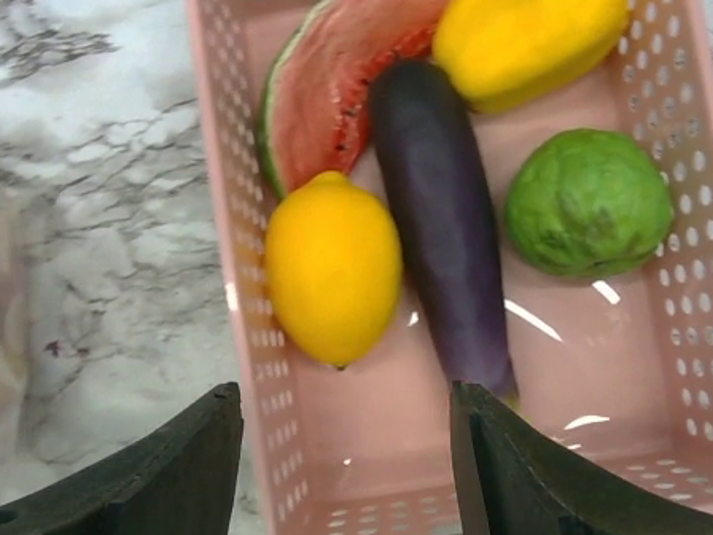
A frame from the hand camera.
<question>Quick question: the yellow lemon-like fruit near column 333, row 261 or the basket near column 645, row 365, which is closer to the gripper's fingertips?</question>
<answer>the yellow lemon-like fruit</answer>
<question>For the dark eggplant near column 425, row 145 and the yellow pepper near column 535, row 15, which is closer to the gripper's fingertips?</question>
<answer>the dark eggplant</answer>
